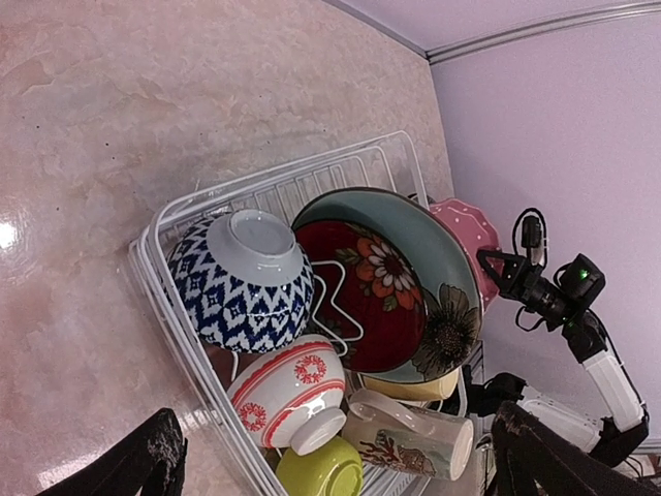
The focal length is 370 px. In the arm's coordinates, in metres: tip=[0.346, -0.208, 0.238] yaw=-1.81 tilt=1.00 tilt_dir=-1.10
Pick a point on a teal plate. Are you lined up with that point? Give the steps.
Teal plate: pixel (437, 257)
Going straight down, the gripper lands at: (110, 344)
Offset right in the picture ≈ 0.168 m
Offset up in the picture ≈ 0.063 m
Picture right, in the arm's axes = (cos(yaw), sin(yaw)) = (cos(-1.81), sin(-1.81)) = (-0.237, -0.972)
Picture up, in the arm's axes = (-sin(yaw), cos(yaw)) = (0.972, -0.237)
Move = offset right × picture right + offset up × picture up = 0.168 × (-0.237, -0.972) + 0.063 × (0.972, -0.237) = (0.021, -0.178) m
New position = tip + move = (0.346, -0.208) + (0.021, -0.178) = (0.367, -0.386) m
Distance to move = √(0.021² + (-0.178)²) = 0.179 m
Lined up (within 0.02 m)? 0.179 ≥ 0.02, so no
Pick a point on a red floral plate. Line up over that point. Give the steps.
Red floral plate: pixel (379, 293)
Going straight down, the gripper lands at: (110, 344)
Offset right in the picture ≈ 0.170 m
Offset up in the picture ≈ 0.038 m
Picture right, in the arm's axes = (cos(yaw), sin(yaw)) = (cos(-1.81), sin(-1.81)) = (-0.237, -0.972)
Picture up, in the arm's axes = (-sin(yaw), cos(yaw)) = (0.972, -0.237)
Move = offset right × picture right + offset up × picture up = 0.170 × (-0.237, -0.972) + 0.038 × (0.972, -0.237) = (-0.003, -0.174) m
New position = tip + move = (0.346, -0.208) + (-0.003, -0.174) = (0.343, -0.382) m
Distance to move = √((-0.003)² + (-0.174)²) = 0.174 m
Already lined up (within 0.02 m)? 0.174 ≥ 0.02, so no
